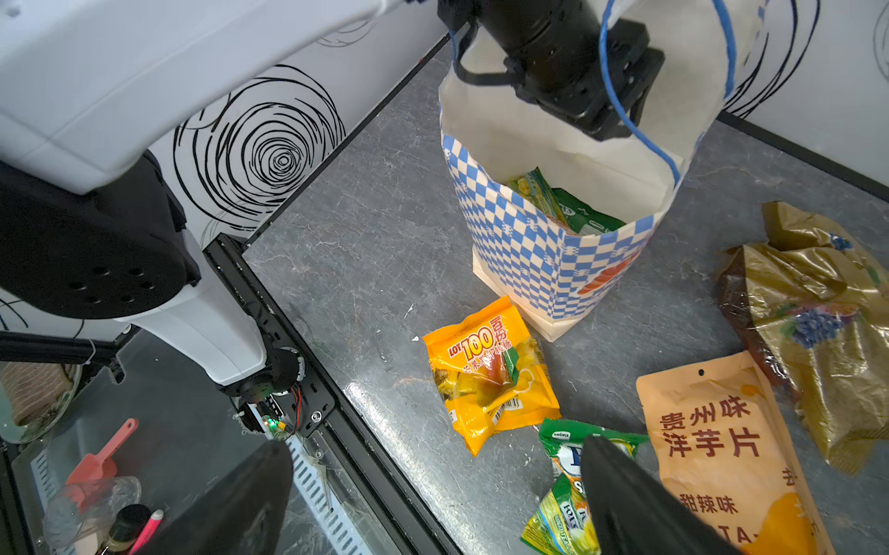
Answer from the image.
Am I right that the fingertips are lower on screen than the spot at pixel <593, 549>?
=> No.
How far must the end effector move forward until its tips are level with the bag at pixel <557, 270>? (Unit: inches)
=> 6.8 inches.
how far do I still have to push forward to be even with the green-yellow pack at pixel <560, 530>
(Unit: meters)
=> Approx. 0.120 meters.
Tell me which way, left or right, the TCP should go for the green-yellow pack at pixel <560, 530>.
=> Going by the photo, right.
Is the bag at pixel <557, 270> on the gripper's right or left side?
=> Pretty sure it's right.
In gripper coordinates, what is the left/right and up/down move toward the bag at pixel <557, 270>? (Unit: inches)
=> You'd move 4.2 inches to the right and 1.1 inches down.
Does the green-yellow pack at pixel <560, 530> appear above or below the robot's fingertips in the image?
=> The green-yellow pack at pixel <560, 530> appears below the robot's fingertips in the image.
